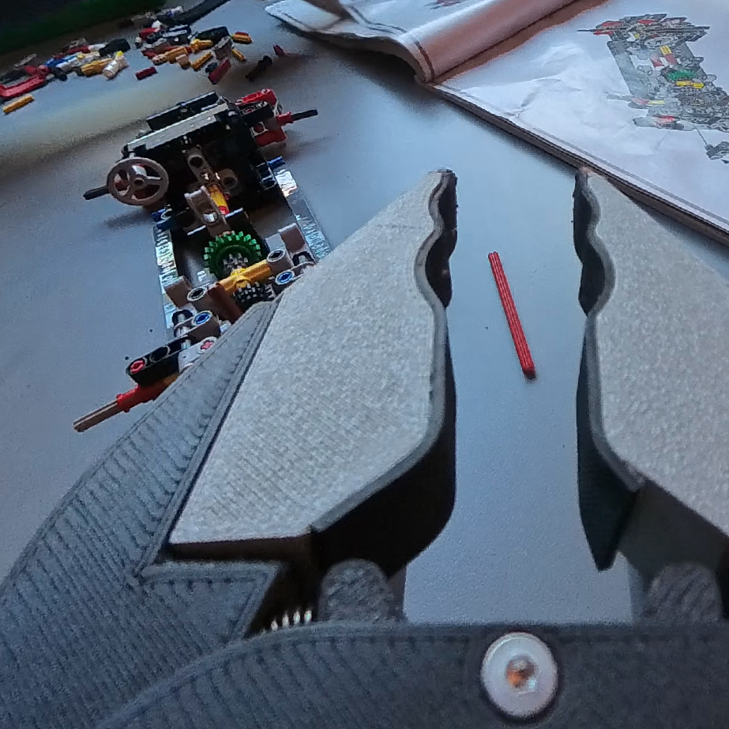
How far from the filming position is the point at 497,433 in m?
0.208

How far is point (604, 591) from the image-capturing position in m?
0.169

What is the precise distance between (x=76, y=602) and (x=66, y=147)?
47.4 centimetres

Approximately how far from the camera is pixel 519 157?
0.294 m

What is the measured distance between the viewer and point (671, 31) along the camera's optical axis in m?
0.310

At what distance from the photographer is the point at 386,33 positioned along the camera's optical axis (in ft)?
1.238

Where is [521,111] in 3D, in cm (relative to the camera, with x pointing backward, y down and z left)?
(-31.0, -13.6, -8.5)

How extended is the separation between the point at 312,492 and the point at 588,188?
0.078 meters

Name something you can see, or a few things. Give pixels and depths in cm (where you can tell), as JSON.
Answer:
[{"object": "partly built brick chassis", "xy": [206, 177]}, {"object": "thin red axle", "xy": [512, 313], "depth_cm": 23.0}, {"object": "green tray", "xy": [9, 39]}]

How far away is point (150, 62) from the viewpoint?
0.547m

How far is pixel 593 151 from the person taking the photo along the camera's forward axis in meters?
0.269

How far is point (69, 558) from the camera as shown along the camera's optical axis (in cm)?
7.5

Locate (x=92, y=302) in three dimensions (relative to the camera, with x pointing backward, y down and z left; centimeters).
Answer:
(-33.8, -3.6, 11.9)
